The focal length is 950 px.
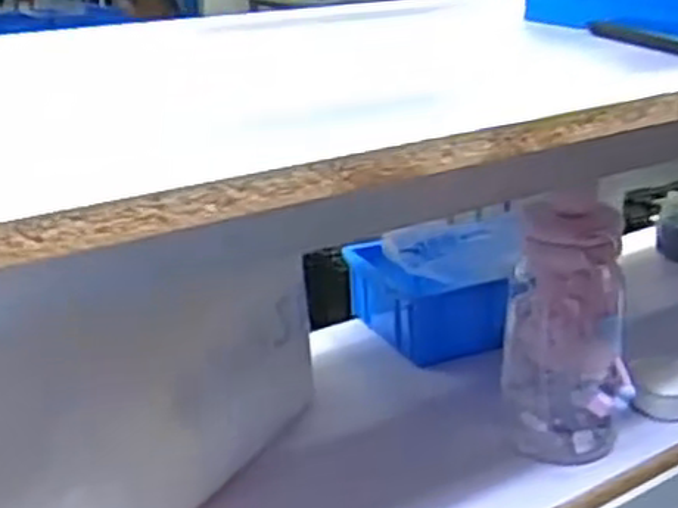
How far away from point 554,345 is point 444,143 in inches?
10.40

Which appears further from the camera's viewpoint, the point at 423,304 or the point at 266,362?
the point at 423,304

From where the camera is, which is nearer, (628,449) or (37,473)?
(37,473)

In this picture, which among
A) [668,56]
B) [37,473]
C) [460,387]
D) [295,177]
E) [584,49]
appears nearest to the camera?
[295,177]

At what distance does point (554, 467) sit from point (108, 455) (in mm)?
294

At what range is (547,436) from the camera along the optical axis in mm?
621

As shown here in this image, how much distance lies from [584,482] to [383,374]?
0.629ft

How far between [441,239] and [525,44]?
221mm

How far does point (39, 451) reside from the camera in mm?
454

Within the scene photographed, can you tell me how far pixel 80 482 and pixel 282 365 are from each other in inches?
8.48

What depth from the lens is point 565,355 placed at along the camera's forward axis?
602 millimetres

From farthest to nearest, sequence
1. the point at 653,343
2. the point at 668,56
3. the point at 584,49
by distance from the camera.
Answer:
the point at 653,343
the point at 584,49
the point at 668,56

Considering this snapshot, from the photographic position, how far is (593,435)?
0.614m

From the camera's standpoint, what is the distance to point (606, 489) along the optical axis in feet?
1.958

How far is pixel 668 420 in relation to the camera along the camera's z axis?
654 millimetres

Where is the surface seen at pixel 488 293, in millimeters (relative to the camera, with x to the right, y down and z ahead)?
(116, 31, 730)

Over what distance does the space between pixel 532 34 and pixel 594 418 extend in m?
0.265

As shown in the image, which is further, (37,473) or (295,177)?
(37,473)

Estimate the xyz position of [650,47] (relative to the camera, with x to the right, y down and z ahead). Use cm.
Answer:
(18.9, -12.5, 56.7)

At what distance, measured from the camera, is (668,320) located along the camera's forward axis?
3.032 ft

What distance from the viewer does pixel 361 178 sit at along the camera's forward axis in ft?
1.184

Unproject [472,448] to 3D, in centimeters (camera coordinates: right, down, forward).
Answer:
(9.3, 13.5, 66.3)

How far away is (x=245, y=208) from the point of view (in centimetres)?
33.6
